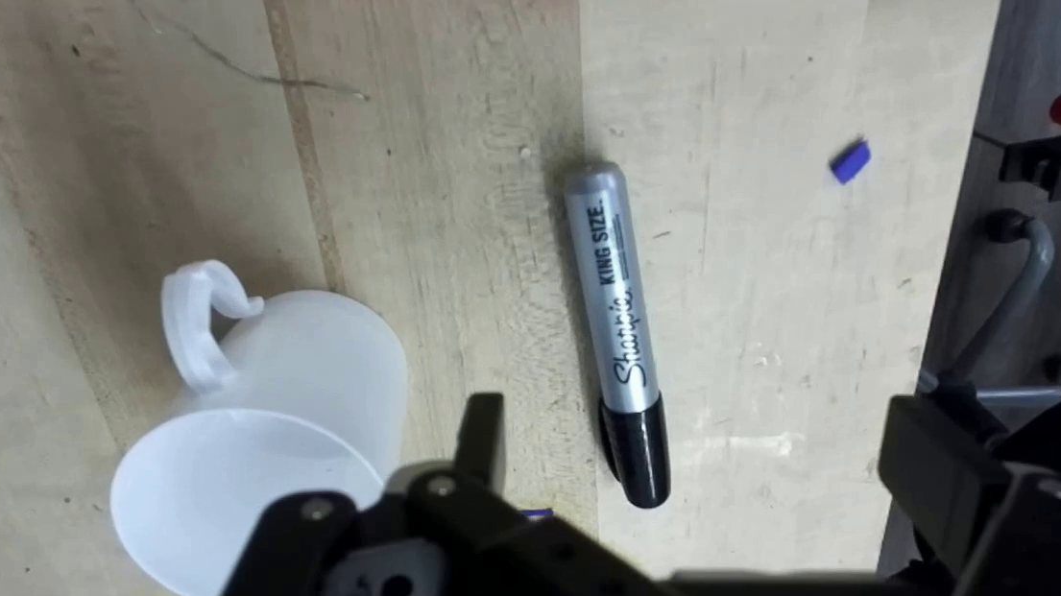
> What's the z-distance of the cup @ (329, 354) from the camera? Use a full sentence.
In this image, the depth of the cup @ (329, 354) is roughly 21.2 centimeters.
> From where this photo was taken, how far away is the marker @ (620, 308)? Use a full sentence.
The marker @ (620, 308) lies at roughly 24.2 centimeters from the camera.
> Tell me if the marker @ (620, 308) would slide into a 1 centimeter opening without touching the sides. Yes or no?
no
